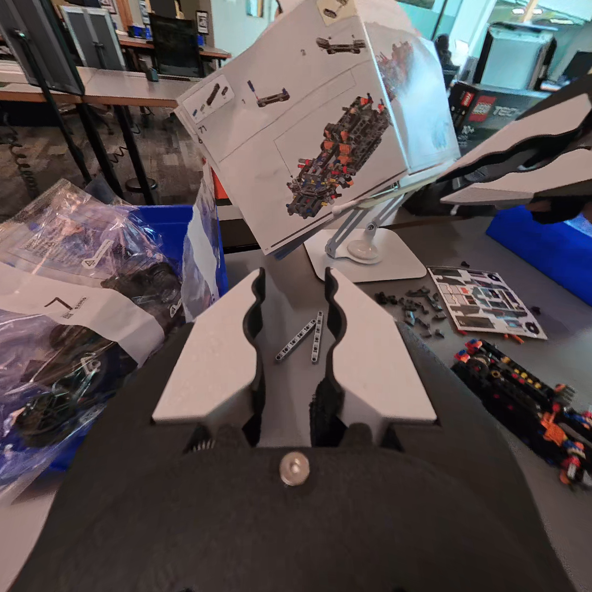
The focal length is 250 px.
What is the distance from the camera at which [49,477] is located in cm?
22.0

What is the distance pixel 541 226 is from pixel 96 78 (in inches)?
82.75

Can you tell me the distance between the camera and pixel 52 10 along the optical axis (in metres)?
0.840

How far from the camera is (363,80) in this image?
266 mm

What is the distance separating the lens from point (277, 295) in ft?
1.318

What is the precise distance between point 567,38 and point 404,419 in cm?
757.2

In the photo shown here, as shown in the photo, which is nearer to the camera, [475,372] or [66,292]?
[66,292]

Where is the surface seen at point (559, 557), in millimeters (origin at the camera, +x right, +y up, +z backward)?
(235, -233, -221)

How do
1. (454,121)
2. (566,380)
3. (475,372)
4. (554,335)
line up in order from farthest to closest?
(454,121) > (554,335) > (566,380) > (475,372)

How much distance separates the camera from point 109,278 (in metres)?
0.237

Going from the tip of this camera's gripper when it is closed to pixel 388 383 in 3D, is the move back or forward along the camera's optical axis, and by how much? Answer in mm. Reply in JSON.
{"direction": "back", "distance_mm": 81}

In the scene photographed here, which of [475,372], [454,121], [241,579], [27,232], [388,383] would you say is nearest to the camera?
[241,579]

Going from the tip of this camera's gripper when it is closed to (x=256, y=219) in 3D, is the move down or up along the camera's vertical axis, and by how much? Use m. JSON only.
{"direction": "up", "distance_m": 0.078}

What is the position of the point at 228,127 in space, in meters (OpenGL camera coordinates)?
(-0.076, 0.190, -0.280)

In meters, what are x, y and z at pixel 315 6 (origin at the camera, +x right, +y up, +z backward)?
(0.019, 0.286, -0.246)

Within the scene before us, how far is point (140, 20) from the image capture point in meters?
4.373

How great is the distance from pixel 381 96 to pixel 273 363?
0.333 metres

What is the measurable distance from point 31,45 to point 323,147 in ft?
4.542

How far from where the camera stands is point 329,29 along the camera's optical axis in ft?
0.822

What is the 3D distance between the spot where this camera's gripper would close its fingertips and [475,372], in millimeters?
302

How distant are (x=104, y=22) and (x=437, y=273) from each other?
2372 mm

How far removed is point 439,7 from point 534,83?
578.7cm

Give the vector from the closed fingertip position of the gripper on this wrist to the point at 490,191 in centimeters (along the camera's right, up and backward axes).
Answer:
(16.2, 7.2, -5.6)

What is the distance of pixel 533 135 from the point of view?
0.196 metres

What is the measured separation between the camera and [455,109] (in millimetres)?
508

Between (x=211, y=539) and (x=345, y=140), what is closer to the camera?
(x=211, y=539)

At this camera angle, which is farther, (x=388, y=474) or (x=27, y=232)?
(x=27, y=232)
